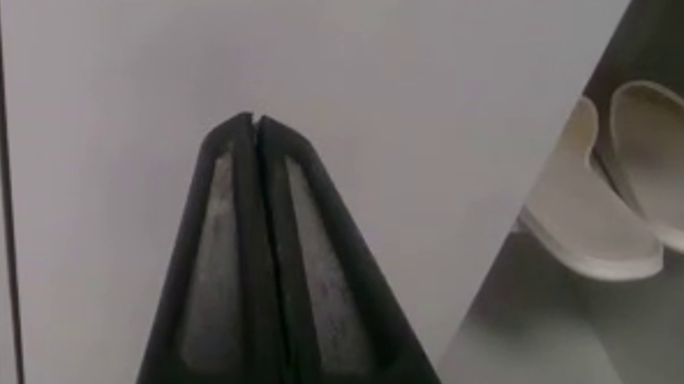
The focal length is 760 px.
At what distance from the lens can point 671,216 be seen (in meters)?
0.482

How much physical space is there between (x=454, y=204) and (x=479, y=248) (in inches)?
1.40

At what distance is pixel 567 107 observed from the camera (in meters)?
0.322

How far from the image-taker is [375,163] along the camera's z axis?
31.7 cm

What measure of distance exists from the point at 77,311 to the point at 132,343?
0.037 m

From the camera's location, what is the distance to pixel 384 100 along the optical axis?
0.971 ft

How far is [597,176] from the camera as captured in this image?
50.3cm

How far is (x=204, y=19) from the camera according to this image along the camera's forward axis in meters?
0.250

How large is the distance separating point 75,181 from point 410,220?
147 millimetres

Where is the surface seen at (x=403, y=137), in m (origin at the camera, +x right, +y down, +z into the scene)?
(0.023, -0.022, 0.312)

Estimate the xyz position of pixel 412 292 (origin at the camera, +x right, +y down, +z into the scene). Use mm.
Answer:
(32, 48, 384)

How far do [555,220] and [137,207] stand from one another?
257 mm

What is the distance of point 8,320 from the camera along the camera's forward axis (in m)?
0.324

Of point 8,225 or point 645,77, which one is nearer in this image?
point 8,225

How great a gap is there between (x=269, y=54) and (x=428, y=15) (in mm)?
57

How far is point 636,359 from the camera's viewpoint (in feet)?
2.161

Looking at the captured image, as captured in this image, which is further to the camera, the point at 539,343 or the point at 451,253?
the point at 539,343

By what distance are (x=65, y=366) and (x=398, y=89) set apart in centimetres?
21.1

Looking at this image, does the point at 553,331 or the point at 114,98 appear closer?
the point at 114,98

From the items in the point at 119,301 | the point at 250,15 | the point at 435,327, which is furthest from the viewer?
the point at 435,327

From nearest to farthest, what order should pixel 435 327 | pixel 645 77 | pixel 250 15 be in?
1. pixel 250 15
2. pixel 435 327
3. pixel 645 77

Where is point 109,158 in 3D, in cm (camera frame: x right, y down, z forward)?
(-8.8, -1.3, 27.8)

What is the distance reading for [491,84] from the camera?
0.304 meters
